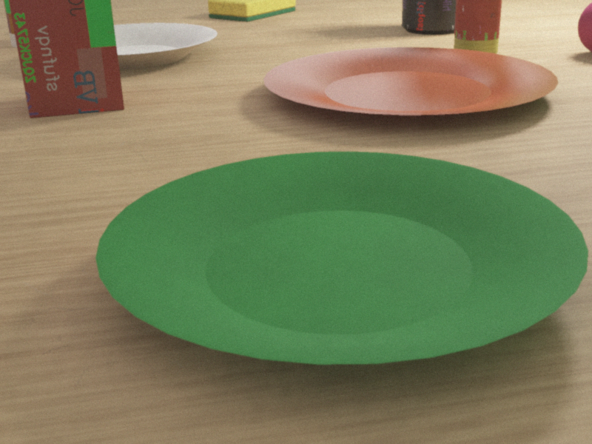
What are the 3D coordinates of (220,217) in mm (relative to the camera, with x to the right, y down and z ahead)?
(-38, -2, 376)

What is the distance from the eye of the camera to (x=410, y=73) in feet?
2.206

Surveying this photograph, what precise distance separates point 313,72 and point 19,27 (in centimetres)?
24.5

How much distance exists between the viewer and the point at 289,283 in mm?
320

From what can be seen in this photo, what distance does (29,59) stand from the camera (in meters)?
0.568

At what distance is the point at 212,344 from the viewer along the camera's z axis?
247 mm

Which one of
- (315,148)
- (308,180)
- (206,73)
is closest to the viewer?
(308,180)

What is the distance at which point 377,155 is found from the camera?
418 mm

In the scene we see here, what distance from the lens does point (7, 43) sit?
89.2 cm

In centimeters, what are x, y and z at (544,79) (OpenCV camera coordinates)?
(19.8, -11.4, 59.4)

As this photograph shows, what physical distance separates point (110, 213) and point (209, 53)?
0.432 m

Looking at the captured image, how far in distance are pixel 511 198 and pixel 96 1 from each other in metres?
0.361

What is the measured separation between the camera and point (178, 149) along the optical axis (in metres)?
0.504

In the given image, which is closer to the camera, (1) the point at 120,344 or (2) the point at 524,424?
(2) the point at 524,424

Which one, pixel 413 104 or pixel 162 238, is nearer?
pixel 162 238

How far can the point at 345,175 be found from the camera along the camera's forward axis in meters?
0.410

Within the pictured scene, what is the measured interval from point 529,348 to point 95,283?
187 millimetres
